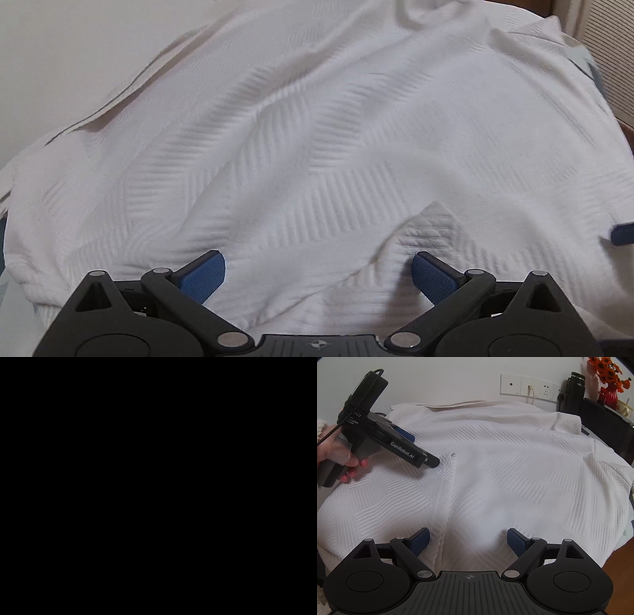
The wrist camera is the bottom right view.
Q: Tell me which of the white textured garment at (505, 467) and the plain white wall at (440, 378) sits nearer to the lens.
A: The white textured garment.
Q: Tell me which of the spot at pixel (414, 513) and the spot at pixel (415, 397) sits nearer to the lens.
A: The spot at pixel (414, 513).
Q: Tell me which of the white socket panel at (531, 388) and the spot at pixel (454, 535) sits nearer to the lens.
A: The spot at pixel (454, 535).
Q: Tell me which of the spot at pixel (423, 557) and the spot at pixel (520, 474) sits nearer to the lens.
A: The spot at pixel (423, 557).
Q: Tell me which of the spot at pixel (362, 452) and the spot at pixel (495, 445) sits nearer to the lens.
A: The spot at pixel (362, 452).
